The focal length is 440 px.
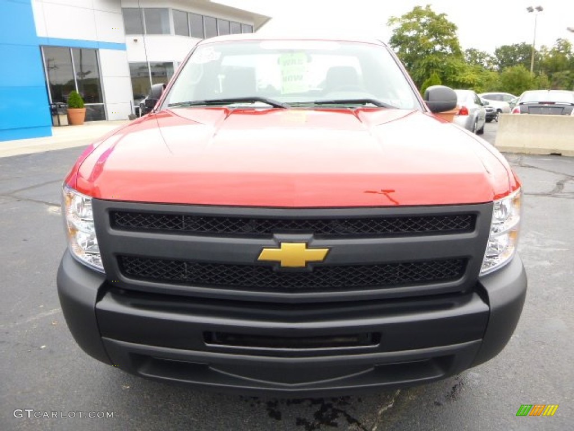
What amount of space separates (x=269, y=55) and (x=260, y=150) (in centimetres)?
163

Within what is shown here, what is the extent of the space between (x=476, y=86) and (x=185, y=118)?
42.7m

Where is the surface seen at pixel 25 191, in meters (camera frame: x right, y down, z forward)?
(-4.09, -0.37, 6.86)

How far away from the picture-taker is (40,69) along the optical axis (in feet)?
42.8

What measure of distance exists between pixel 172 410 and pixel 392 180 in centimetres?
156

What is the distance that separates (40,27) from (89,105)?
148 inches

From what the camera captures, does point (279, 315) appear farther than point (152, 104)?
No

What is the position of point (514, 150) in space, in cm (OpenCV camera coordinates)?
(557, -160, 1075)

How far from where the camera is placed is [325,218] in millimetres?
1566

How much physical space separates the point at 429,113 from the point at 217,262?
1.79 m

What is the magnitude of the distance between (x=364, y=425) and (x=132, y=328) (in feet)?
3.89

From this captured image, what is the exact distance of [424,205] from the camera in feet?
5.23

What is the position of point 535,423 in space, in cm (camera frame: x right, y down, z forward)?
(119, 100, 211)

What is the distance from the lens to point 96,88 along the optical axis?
2006cm

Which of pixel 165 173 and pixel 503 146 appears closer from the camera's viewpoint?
pixel 165 173

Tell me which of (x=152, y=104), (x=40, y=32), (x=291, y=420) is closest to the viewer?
(x=291, y=420)

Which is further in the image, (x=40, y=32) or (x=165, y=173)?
(x=40, y=32)

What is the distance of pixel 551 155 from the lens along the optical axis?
1041 centimetres

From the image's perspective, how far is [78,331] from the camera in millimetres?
1778

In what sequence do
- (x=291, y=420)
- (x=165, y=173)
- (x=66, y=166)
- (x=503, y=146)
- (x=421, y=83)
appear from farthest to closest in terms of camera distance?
(x=421, y=83), (x=503, y=146), (x=66, y=166), (x=291, y=420), (x=165, y=173)

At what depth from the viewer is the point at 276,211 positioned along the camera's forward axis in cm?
155

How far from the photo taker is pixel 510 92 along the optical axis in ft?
122

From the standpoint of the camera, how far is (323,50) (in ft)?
10.4
